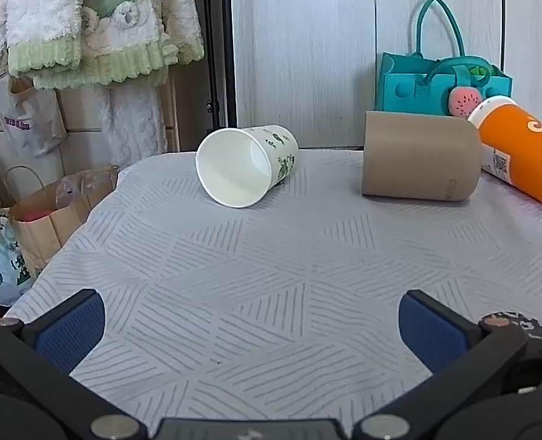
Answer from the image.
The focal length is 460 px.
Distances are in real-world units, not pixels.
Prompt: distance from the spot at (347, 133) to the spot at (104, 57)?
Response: 0.622 meters

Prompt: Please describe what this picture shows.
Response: The picture shows a light, patterned surface with a white cup, a brownish cylindrical object and an orange container lying on their sides, with a teal bag behind them, fringed cloth and bags to the left, and dark gripper parts in the foreground.

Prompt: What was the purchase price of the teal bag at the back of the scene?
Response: The photo does not show what the teal bag cost, so its price cannot be determined.

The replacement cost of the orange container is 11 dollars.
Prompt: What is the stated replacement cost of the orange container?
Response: 11 dollars.

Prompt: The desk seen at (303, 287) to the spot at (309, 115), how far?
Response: 0.859 meters

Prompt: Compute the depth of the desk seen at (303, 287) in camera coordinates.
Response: 0.285 meters

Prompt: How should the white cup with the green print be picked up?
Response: It should be grasped gently around its sides, with only light pressure so that it is not crushed or sent rolling.

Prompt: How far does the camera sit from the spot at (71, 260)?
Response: 0.304 meters

